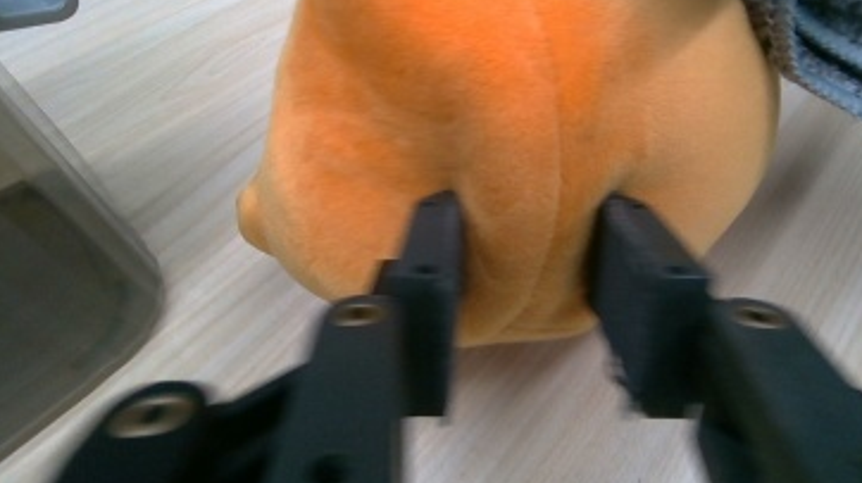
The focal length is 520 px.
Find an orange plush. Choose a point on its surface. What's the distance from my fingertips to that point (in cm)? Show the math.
Where the fingertips would meet: pixel (529, 243), depth ≈ 11.4 cm
Orange plush: pixel (525, 70), depth ≈ 10.0 cm
Forward = object depth − fingertip depth = 10.0 − 11.4 = -1.4 cm
Right of the fingertips ≈ -0.2 cm
Down from the fingertips ≈ -3.4 cm
Straight-line distance = √(forward² + right² + down²) = √((-1.4)² + (-0.2)² + (-3.4)²) = 3.7 cm
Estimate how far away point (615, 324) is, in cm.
8.9
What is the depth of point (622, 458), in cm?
14.4
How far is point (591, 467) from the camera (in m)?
0.14
